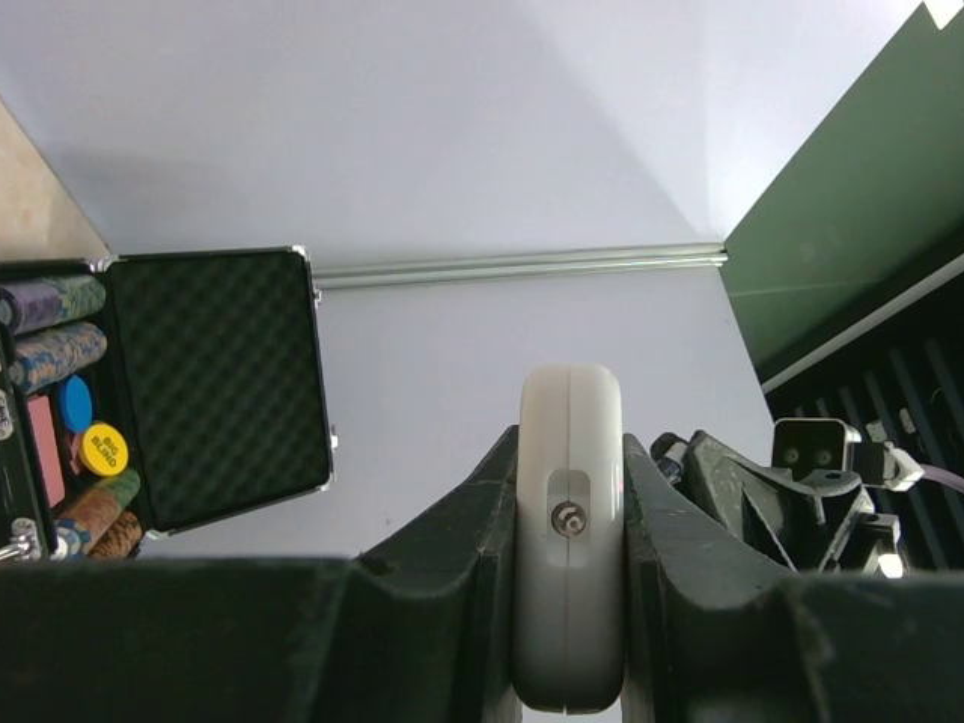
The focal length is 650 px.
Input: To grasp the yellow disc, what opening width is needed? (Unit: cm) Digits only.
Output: 4.2
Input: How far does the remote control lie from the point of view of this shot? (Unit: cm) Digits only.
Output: 9.5
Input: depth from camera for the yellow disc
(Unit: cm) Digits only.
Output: 60.7
